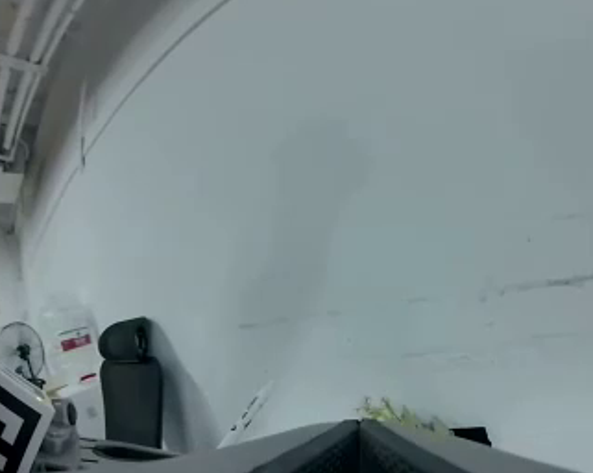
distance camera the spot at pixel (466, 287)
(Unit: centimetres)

44.0 centimetres.

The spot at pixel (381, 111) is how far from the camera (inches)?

21.8 inches.

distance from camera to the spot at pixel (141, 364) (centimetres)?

95.0 centimetres.

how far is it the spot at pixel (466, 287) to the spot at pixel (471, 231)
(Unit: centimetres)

10.4 centimetres.

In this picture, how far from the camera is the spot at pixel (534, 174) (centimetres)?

38.1 centimetres.

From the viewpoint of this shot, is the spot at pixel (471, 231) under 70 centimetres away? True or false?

True.

